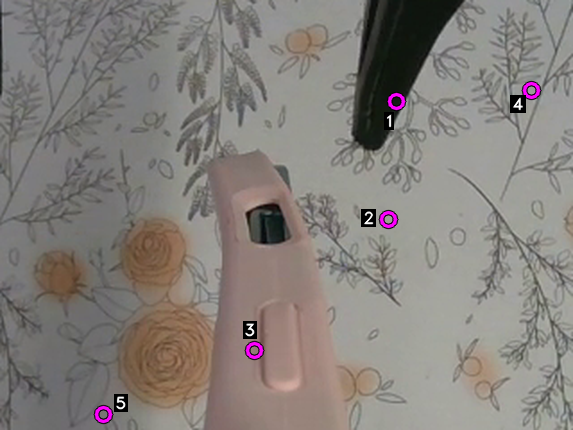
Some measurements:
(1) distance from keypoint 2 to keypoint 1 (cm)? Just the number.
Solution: 15.4
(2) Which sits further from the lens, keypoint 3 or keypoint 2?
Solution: keypoint 2
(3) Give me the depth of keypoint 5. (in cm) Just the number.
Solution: 28.5
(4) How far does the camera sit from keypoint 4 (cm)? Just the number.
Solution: 30.3
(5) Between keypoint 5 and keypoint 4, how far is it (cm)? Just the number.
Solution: 20.4
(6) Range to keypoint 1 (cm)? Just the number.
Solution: 14.3
